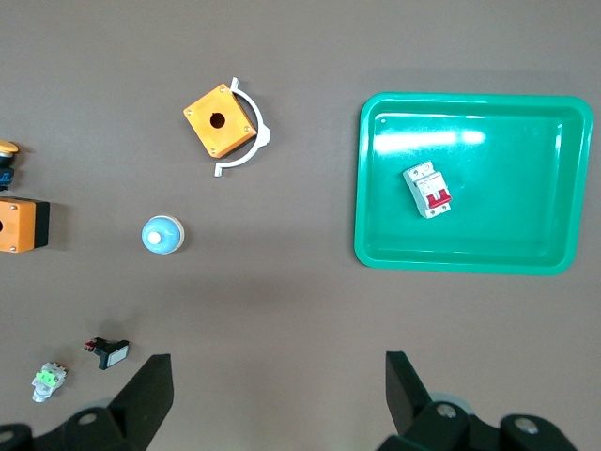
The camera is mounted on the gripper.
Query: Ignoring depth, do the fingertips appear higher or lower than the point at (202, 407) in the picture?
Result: higher
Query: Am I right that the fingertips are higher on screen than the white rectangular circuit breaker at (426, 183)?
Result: no
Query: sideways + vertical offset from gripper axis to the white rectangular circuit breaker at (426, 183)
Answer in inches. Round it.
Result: 7 inches to the right, then 3 inches up
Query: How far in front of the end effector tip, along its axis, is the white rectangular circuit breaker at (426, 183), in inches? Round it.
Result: 14 inches
